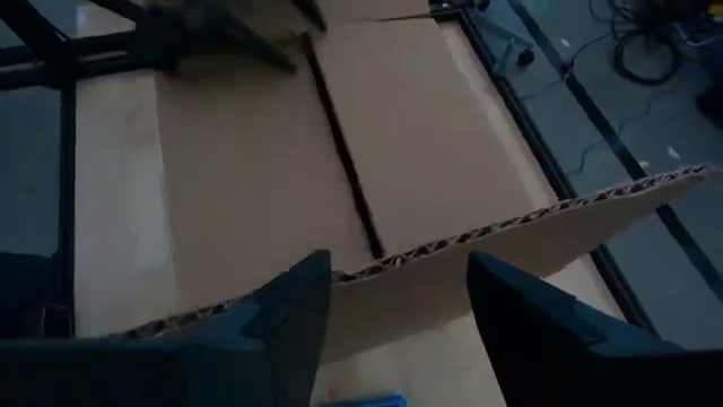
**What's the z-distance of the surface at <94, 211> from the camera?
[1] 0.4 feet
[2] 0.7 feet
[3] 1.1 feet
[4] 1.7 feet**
4

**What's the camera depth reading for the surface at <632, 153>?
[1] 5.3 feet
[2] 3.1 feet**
1

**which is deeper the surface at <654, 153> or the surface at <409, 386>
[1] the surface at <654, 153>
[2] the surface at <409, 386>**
1

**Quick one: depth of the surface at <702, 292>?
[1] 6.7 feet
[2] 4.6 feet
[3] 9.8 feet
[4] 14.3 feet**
2

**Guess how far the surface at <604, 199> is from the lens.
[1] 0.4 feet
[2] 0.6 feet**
1

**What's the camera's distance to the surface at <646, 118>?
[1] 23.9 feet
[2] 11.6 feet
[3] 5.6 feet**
3

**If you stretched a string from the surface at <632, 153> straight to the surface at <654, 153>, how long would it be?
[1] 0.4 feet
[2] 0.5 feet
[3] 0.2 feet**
1

